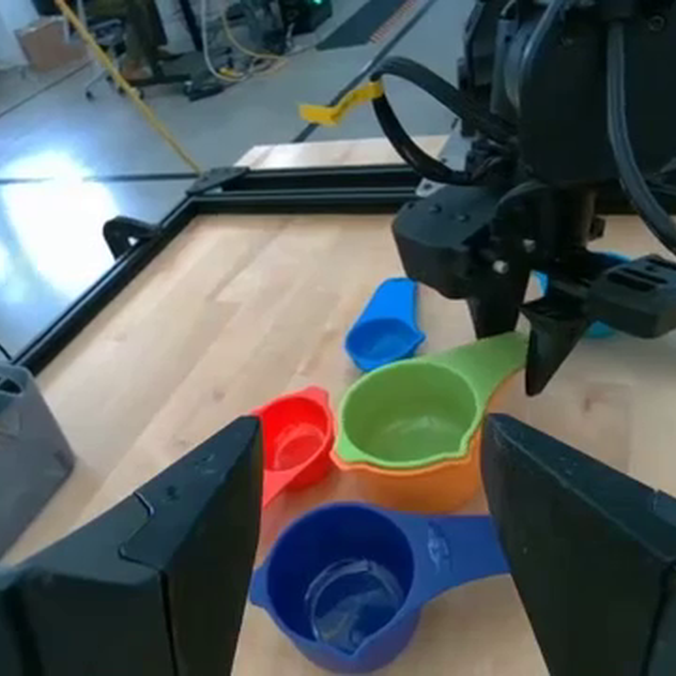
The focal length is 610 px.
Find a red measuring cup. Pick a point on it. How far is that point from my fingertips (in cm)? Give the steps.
Where the fingertips would meet: pixel (369, 450), depth ≈ 11.0 cm
Red measuring cup: pixel (293, 436), depth ≈ 40.6 cm
Ahead = object depth - fingertip depth = 40.6 - 11.0 = 29.6 cm
Right of the fingertips ≈ -2.3 cm
Down from the fingertips ≈ 4.3 cm
Total distance = sqrt(ahead^2 + right^2 + down^2) = sqrt(29.6^2 + (-2.3)^2 + 4.3^2) = 30.0 cm
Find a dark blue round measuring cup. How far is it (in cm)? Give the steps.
Pixel: (342, 583)
Edges: (284, 634), (443, 515)
Span in pixels = sqrt((443 - 284)^2 + (634 - 515)^2) = 199 px
Physical span ≈ 9.6 cm
Distance = focal length * physical span / span in pixels = 610 * 9.6 / 199 = 29.4 cm
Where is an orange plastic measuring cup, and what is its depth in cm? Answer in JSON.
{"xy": [445, 481], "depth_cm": 32.4}
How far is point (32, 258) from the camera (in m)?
2.99
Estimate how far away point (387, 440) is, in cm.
37.3
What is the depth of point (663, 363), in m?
0.39
